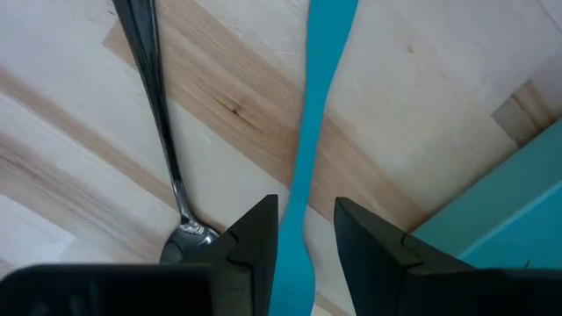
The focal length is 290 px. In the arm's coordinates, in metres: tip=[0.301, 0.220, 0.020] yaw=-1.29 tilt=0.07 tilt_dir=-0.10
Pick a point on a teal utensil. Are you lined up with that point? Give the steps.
Teal utensil: pixel (307, 149)
Where the gripper would land: (301, 179)
Error right in the picture ≈ 0.002 m
Error up in the picture ≈ 0.015 m
Picture right, in the arm's axes = (cos(yaw), sin(yaw)) = (cos(-1.29), sin(-1.29)) = (0.277, -0.961)
Picture up, in the arm's axes = (-sin(yaw), cos(yaw)) = (0.961, 0.277)
Move = error right * picture right + error up * picture up = 0.002 * (0.277, -0.961) + 0.015 * (0.961, 0.277) = (0.015, 0.002) m
Goal = tip + move = (0.301, 0.220) + (0.015, 0.002) = (0.316, 0.222) m
Distance to move = sqrt(0.015^2 + 0.002^2) = 0.015 m
Lined up (within 0.02 m)? 0.015 < 0.02, so yes
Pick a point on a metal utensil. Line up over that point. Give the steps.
Metal utensil: pixel (158, 114)
Where the gripper would land: (301, 179)
Error right in the picture ≈ -0.065 m
Error up in the picture ≈ 0.032 m
Picture right, in the arm's axes = (cos(yaw), sin(yaw)) = (cos(-1.29), sin(-1.29)) = (0.277, -0.961)
Picture up, in the arm's axes = (-sin(yaw), cos(yaw)) = (0.961, 0.277)
Move = error right * picture right + error up * picture up = -0.065 * (0.277, -0.961) + 0.032 * (0.961, 0.277) = (0.013, 0.071) m
Goal = tip + move = (0.301, 0.220) + (0.013, 0.071) = (0.314, 0.291) m
Distance to move = sqrt(0.013^2 + 0.071^2) = 0.072 m
Lined up already (within 0.02 m)? 0.072 >= 0.02, so no
